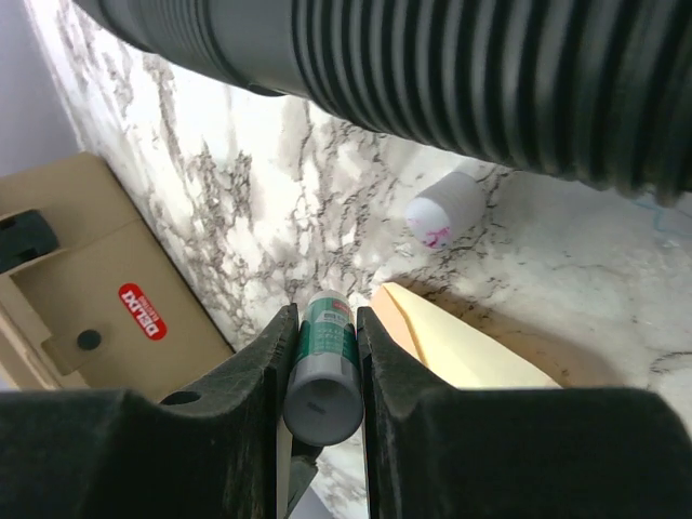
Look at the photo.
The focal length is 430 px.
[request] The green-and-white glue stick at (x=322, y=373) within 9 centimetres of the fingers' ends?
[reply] yes
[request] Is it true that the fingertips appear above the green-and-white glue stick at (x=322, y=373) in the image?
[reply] yes
